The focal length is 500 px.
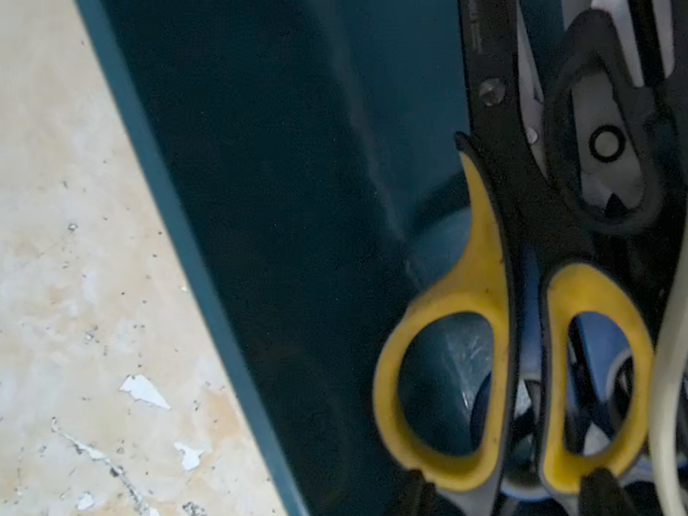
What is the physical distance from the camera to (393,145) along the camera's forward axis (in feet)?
0.505

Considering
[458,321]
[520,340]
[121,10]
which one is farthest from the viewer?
[458,321]

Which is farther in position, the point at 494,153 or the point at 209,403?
the point at 209,403

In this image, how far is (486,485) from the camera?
12.2 cm

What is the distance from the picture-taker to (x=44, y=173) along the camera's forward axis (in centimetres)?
21.1

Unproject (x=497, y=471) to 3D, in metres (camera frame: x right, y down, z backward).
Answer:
(0.038, 0.049, -0.121)

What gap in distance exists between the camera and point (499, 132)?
0.119 m

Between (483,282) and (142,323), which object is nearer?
(483,282)

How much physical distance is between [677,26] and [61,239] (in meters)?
0.215

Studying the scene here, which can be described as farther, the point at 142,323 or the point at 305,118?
the point at 142,323

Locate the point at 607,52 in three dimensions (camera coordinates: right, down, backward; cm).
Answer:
(6.1, -4.5, -10.3)

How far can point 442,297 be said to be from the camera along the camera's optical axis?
0.124 m

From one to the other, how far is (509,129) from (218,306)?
0.076 m

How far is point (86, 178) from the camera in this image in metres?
0.205

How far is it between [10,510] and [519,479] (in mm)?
240

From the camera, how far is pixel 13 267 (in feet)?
0.755

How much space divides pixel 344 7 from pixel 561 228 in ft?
0.291

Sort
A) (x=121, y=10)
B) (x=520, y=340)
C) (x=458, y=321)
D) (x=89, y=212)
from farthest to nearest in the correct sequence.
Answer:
(x=89, y=212) > (x=458, y=321) > (x=520, y=340) > (x=121, y=10)

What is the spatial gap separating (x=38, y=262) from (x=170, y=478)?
0.307 feet

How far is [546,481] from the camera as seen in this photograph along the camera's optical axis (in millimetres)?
120

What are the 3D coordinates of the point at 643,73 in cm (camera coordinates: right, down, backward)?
(7.1, -4.1, -10.3)

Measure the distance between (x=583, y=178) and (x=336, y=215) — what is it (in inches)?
2.74

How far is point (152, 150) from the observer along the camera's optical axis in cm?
10.7
